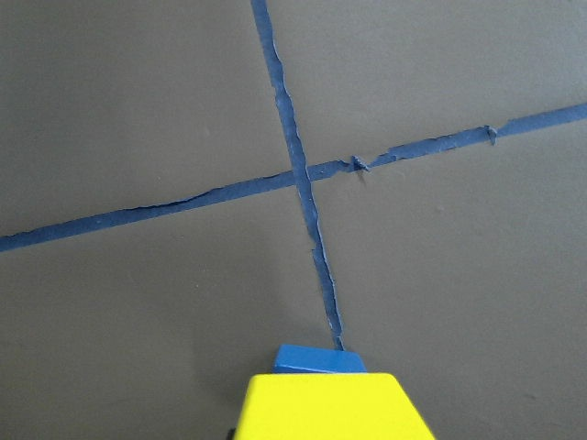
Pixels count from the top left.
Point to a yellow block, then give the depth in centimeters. <330, 410>, 12.6 cm
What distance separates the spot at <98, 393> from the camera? roughly 26.7 cm
